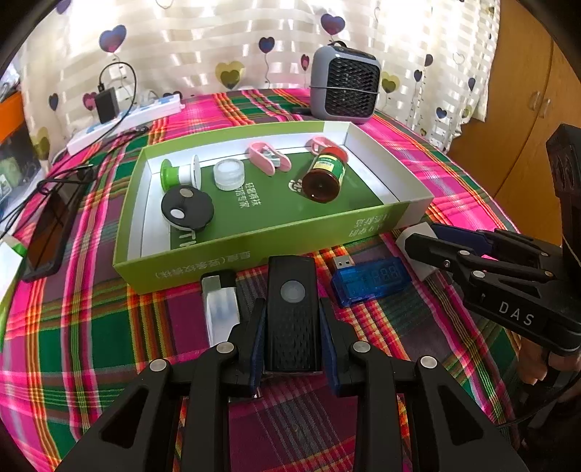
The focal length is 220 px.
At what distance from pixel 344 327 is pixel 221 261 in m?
0.076

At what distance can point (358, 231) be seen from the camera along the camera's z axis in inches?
6.07

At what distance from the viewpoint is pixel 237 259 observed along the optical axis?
12.8 centimetres

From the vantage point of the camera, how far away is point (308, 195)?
0.184 meters

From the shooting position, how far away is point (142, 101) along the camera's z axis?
29.4 centimetres

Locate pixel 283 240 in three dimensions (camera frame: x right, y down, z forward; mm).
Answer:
(-4, -4, 130)

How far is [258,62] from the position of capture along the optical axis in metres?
0.383

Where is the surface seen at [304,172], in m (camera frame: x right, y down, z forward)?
(0.014, -0.073, 0.211)

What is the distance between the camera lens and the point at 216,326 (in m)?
0.109

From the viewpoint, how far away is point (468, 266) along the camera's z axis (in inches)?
3.70

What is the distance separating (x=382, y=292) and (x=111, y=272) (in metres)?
0.192

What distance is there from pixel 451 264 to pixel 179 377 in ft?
0.487

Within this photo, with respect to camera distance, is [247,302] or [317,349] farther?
[247,302]

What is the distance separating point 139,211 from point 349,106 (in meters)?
0.317

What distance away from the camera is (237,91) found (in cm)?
41.5

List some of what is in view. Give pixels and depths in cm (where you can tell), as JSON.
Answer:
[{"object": "white jar", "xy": [228, 175], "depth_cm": 17.6}, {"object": "brown bottle", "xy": [323, 175], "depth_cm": 16.5}, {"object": "blue USB meter", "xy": [370, 281], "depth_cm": 13.2}, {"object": "phone", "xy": [51, 232]}, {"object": "green box", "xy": [254, 250], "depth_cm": 12.7}, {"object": "clear lighter", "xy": [219, 306]}]

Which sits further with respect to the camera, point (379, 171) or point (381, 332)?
point (379, 171)

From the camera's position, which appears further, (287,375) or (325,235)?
(325,235)
